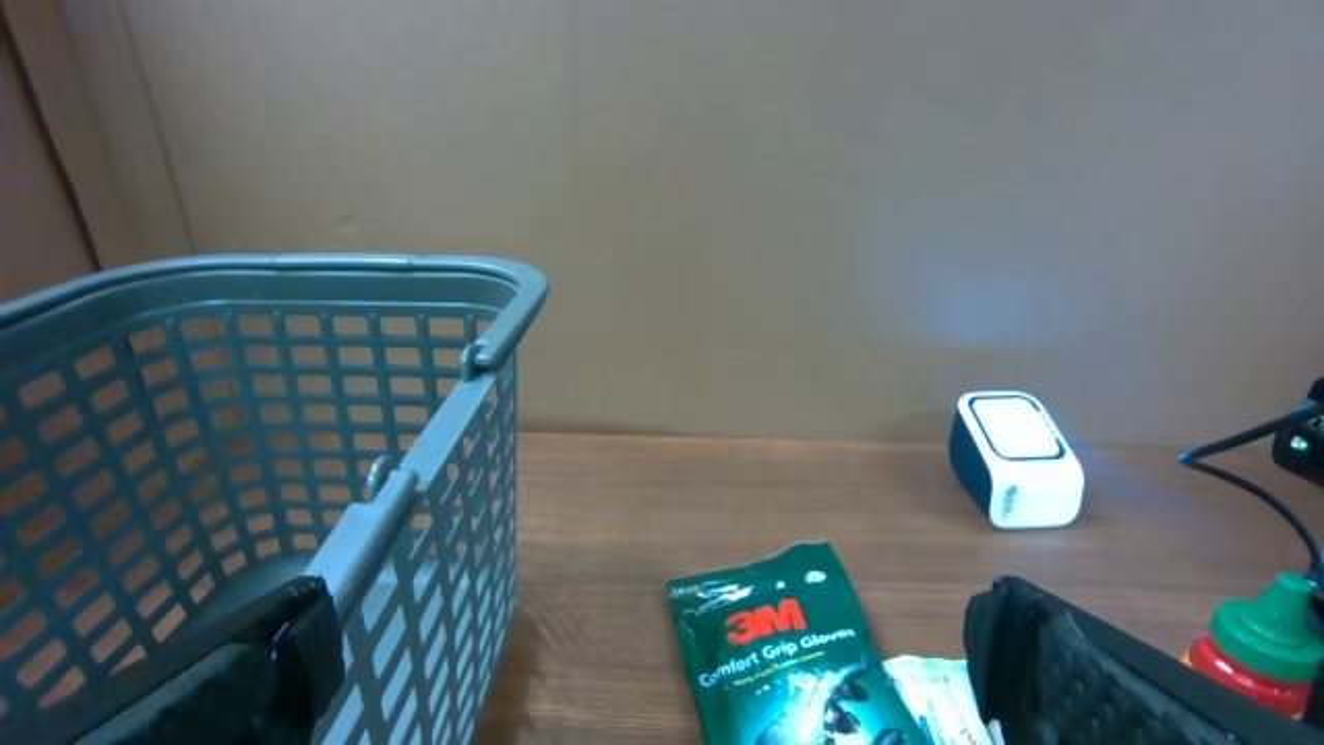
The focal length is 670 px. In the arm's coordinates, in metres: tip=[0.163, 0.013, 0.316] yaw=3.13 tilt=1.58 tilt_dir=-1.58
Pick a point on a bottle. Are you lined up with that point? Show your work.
Bottle: pixel (1256, 650)
Where the gripper would land if it went straight down: below the picture
Gap right in the picture ≈ 0.286 m
Gap up in the picture ≈ 0.159 m
Picture right, in the arm's axes = (cos(yaw), sin(yaw)) = (cos(3.13), sin(3.13)) = (-1.000, 0.012)
Picture up, in the arm's axes = (-sin(yaw), cos(yaw)) = (-0.012, -1.000)
Move = gap right · picture right + gap up · picture up = 0.286 · (-1.000, 0.012) + 0.159 · (-0.012, -1.000) = (-0.288, -0.156) m
Target = tip + move = (0.163, 0.013) + (-0.288, -0.156) = (-0.125, -0.143) m
Distance to move = √((-0.288)² + (-0.156)²) = 0.328 m
Lined up (within 0.02 m)? 0.328 ≥ 0.02, so no
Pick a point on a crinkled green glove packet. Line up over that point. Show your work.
Crinkled green glove packet: pixel (783, 665)
Where the gripper would land if it went straight down: below the picture
Gap right in the picture ≈ 0.083 m
Gap up in the picture ≈ 0.252 m
Picture right, in the arm's axes = (cos(yaw), sin(yaw)) = (cos(3.13), sin(3.13)) = (-1.000, 0.012)
Picture up, in the arm's axes = (-sin(yaw), cos(yaw)) = (-0.012, -1.000)
Move = gap right · picture right + gap up · picture up = 0.083 · (-1.000, 0.012) + 0.252 · (-0.012, -1.000) = (-0.086, -0.251) m
Target = tip + move = (0.163, 0.013) + (-0.086, -0.251) = (0.077, -0.238) m
Distance to move = √((-0.086)² + (-0.251)²) = 0.265 m
Lined up before the move (within 0.02 m)? 0.265 ≥ 0.02, so no
